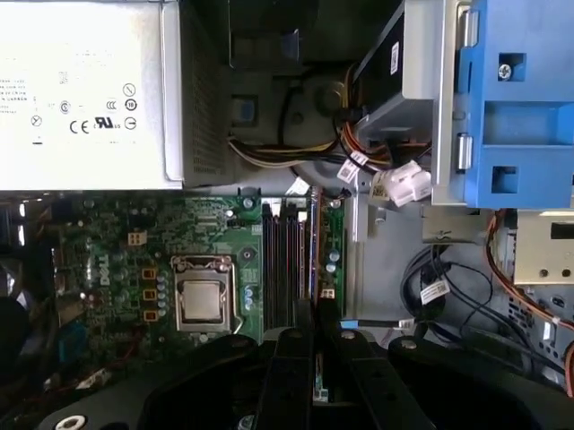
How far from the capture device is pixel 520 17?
134mm

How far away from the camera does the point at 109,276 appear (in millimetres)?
300

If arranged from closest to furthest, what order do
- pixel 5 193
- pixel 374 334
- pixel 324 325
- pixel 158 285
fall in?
pixel 324 325
pixel 5 193
pixel 158 285
pixel 374 334

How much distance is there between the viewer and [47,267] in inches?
9.55

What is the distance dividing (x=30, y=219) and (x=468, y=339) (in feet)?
1.187

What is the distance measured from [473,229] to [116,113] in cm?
23.8

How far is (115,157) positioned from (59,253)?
0.649 ft

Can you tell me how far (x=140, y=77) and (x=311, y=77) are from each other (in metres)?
0.178

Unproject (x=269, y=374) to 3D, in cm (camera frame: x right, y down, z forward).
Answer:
(-0.5, 4.1, 9.3)

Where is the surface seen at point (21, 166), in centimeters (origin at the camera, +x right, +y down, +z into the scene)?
(-11.3, -2.2, 14.9)

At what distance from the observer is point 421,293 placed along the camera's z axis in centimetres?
28.6

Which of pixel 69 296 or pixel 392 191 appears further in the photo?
pixel 69 296

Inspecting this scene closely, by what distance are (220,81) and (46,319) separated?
0.206 m

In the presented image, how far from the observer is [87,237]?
0.970ft

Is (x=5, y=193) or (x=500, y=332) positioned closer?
(x=5, y=193)

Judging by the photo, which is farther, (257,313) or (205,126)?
(257,313)

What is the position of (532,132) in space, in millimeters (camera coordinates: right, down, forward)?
(100, -35, 143)

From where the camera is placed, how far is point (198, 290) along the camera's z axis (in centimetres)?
29.7

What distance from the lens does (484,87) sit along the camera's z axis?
0.136 meters

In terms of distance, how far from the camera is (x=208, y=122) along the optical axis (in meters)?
0.204

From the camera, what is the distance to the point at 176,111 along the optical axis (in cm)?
14.7

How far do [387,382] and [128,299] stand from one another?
269mm

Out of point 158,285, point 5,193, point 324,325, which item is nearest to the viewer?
point 324,325
